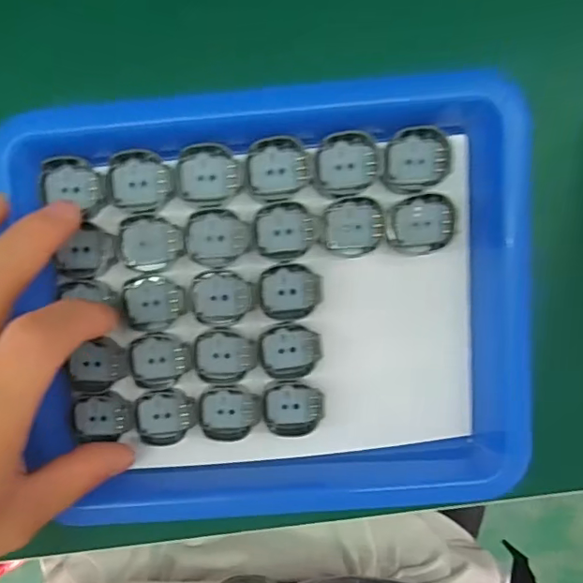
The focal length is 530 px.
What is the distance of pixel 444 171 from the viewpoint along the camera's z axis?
0.24m

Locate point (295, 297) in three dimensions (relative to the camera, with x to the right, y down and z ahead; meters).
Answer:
(0.001, 0.003, 0.239)

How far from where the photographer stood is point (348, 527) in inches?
13.07

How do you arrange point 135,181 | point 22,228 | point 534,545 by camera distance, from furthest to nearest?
point 534,545
point 135,181
point 22,228

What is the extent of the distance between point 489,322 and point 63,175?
0.647 ft

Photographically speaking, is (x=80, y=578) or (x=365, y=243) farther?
(x=80, y=578)

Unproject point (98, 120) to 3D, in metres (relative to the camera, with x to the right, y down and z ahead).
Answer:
(-0.081, -0.071, 0.226)

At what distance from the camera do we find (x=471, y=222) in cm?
24.8

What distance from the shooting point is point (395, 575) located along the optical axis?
32.7cm

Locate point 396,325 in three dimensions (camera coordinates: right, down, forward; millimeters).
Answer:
(48, 17, 255)

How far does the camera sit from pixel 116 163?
8.95 inches

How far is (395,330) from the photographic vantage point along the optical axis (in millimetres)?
255

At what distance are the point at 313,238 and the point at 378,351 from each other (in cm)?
6.2

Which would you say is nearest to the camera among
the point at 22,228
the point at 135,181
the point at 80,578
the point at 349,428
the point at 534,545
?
the point at 22,228

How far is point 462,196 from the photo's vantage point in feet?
0.81

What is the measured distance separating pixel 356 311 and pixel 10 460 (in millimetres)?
159

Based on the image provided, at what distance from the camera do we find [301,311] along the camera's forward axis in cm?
23.9

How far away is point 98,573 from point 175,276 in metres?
0.21

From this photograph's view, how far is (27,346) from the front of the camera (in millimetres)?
165

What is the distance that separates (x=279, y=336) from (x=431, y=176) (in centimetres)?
9.3

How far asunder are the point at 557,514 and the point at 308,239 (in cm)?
105.6

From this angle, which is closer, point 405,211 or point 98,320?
point 98,320

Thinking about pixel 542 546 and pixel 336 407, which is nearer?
pixel 336 407
